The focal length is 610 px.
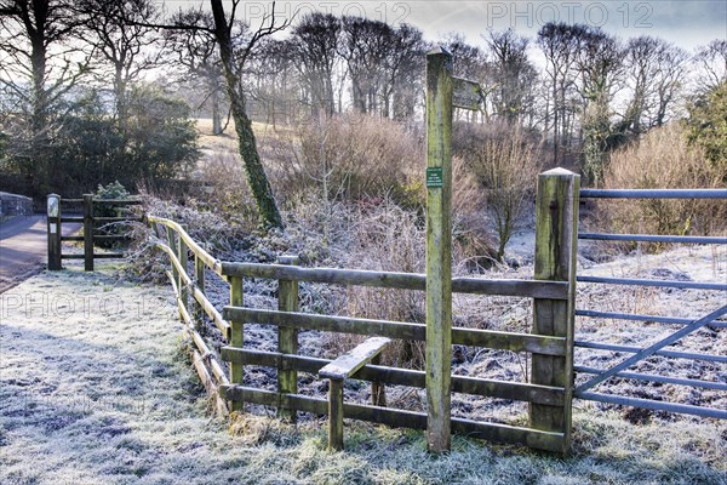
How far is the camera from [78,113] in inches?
1112

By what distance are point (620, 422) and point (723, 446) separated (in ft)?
1.95

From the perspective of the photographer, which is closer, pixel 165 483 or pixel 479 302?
pixel 165 483

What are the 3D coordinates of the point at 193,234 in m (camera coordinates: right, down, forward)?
(-3.25, -0.15, 11.66)

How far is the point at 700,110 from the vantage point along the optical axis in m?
17.2

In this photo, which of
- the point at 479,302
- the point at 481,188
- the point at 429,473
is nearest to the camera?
the point at 429,473

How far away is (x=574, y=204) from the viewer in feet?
11.2

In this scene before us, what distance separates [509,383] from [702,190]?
1.51 metres

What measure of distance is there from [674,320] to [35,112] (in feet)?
88.0

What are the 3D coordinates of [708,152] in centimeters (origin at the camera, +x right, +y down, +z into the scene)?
(896, -235, 1587)

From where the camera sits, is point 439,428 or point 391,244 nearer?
point 439,428

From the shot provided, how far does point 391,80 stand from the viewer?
40.4 metres

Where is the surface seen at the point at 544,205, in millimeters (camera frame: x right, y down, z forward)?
(1024, -209, 3451)

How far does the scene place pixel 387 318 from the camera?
680 cm

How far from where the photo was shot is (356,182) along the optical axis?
53.7ft

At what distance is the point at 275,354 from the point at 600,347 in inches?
82.7

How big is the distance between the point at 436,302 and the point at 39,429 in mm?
2962

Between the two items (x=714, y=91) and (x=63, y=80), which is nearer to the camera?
(x=714, y=91)

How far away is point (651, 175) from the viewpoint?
16.4 metres

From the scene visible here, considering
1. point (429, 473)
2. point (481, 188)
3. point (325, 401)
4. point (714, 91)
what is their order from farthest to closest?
point (481, 188)
point (714, 91)
point (325, 401)
point (429, 473)

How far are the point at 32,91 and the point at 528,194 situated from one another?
19843 mm

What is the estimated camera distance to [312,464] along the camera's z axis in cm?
342

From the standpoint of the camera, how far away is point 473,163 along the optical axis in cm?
2533
